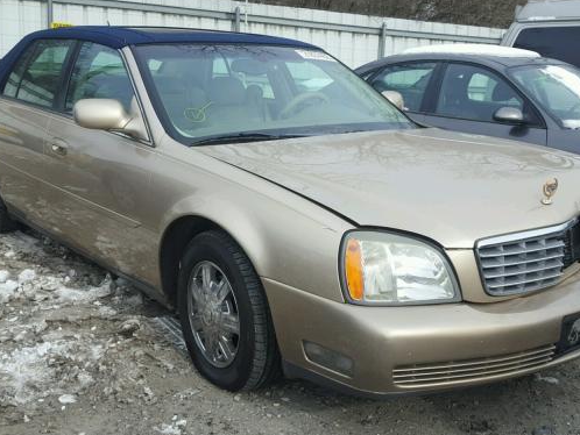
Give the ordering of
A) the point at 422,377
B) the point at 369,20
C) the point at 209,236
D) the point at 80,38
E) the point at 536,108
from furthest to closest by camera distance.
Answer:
the point at 369,20, the point at 536,108, the point at 80,38, the point at 209,236, the point at 422,377

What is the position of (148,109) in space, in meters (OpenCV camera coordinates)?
(-0.69, -0.53, 3.76)

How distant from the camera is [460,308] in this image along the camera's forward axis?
273cm

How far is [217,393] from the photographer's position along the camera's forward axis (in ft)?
10.9

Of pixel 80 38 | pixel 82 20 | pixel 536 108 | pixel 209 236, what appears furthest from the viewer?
pixel 82 20

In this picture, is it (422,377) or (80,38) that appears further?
(80,38)

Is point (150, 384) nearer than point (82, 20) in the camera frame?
Yes

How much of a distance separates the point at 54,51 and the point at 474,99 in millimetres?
3105

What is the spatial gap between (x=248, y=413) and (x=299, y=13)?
11.1 meters

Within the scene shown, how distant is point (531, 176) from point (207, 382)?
1.67 metres

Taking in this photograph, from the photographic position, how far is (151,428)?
3.05 metres

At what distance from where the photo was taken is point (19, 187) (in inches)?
196

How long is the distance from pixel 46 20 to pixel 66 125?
747cm

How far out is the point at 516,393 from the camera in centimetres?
340

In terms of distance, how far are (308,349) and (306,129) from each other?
140 centimetres

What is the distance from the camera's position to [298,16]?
1332 cm

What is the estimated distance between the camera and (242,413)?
316cm

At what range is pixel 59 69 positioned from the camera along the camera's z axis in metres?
4.73

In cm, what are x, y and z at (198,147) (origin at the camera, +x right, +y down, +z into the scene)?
(-42, -32, 354)

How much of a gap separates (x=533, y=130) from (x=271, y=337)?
322cm

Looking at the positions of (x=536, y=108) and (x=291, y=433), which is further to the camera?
(x=536, y=108)

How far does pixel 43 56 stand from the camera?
5.02 meters

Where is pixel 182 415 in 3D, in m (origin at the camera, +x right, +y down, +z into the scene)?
(-0.44, 0.81, 3.14)
